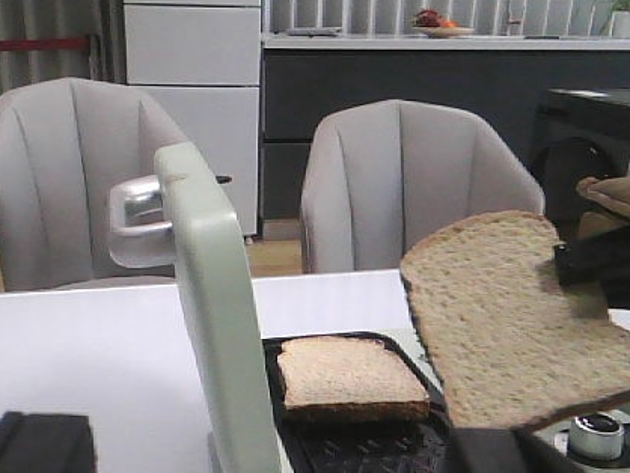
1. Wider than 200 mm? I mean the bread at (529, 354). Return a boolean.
False
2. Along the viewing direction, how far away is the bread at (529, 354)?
Approx. 39.3 cm.
